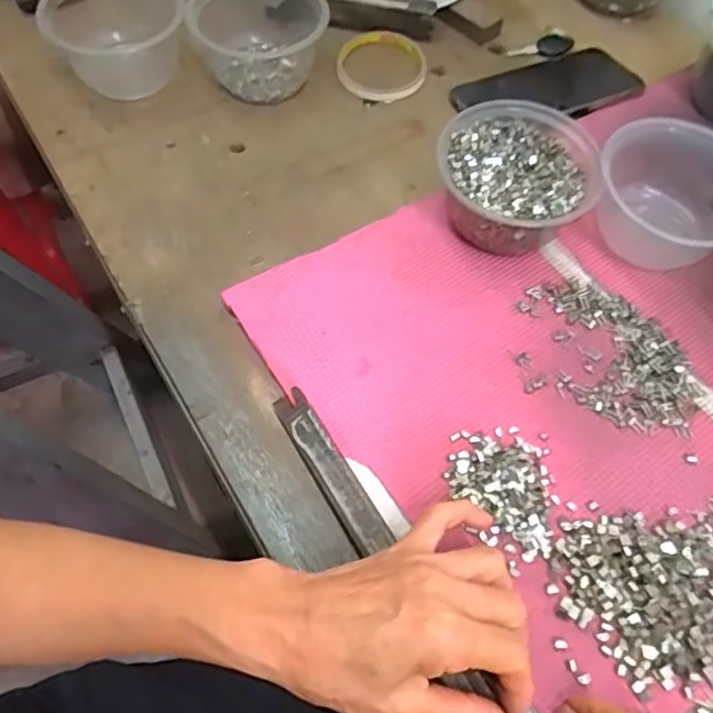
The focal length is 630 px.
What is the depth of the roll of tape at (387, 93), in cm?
58.5
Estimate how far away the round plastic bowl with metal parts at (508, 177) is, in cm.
47.0
